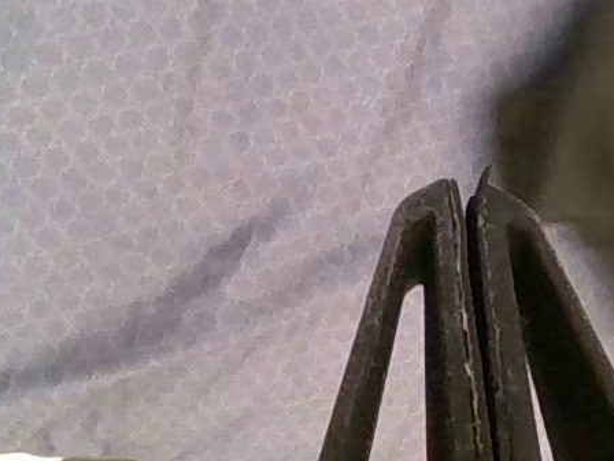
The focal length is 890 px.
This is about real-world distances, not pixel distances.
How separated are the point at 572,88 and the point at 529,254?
0.196 metres

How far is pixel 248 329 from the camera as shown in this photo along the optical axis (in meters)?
0.278

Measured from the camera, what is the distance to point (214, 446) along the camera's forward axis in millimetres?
329

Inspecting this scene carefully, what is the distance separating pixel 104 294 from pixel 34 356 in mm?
28

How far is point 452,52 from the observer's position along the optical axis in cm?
28.0

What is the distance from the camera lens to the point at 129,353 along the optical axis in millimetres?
274

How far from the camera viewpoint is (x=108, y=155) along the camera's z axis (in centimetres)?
25.0

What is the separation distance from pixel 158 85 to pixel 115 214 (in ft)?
0.127

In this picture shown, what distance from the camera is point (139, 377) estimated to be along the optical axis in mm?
293

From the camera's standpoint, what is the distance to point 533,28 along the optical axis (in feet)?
0.948

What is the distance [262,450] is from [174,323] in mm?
86

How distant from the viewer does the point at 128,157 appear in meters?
0.252

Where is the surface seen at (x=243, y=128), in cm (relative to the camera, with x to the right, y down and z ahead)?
(-1.7, -3.0, 26.1)

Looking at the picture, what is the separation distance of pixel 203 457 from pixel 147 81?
15.4cm

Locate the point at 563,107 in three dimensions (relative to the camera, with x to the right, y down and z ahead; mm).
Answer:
(86, -41, 293)

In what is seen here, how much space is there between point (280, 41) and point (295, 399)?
130 millimetres

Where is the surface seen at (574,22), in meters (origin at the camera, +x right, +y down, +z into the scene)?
(0.091, -0.070, 0.295)

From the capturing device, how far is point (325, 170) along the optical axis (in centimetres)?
27.5
